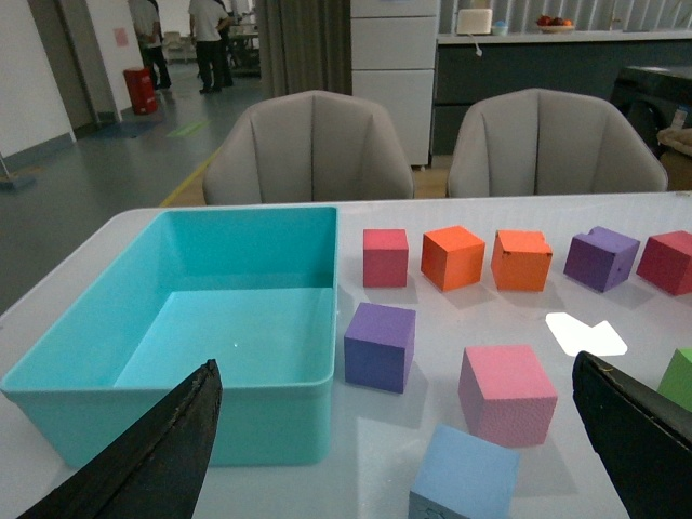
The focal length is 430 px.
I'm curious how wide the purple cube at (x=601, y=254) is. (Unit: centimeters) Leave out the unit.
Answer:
8.2
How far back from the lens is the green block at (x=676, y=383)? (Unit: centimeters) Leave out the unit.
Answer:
38.3
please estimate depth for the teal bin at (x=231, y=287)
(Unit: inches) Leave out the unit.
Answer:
23.4
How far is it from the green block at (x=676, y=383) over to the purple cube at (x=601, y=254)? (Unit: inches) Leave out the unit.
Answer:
8.1
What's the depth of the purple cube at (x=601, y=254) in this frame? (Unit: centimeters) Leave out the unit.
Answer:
54.6
